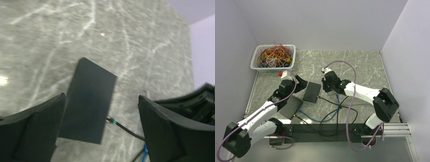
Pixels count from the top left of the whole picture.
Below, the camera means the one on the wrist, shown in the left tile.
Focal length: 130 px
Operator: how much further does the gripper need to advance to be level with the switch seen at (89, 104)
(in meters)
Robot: 0.053 m.
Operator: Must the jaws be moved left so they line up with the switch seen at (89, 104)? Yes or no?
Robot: Yes.
